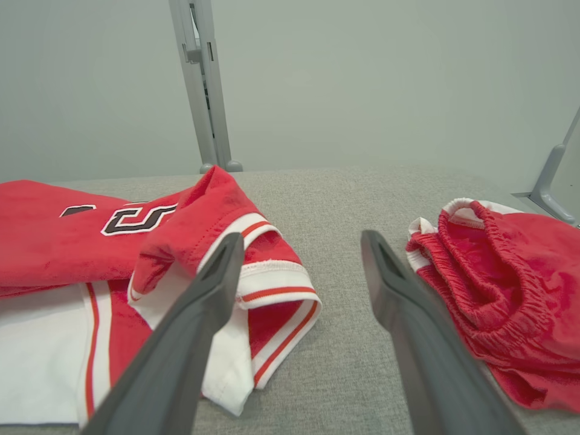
Between the surface at (x=167, y=232) and the surface at (x=32, y=232), which is nearer the lens? -> the surface at (x=167, y=232)
checking depth order, the surface at (x=337, y=218) or the surface at (x=39, y=107) nearer the camera? -> the surface at (x=337, y=218)
So is the surface at (x=522, y=29) further from the camera than 100 centimeters, would you say? -> nope
Estimate the camera's range to the surface at (x=275, y=51). A rough figure will do. -> 59 centimeters
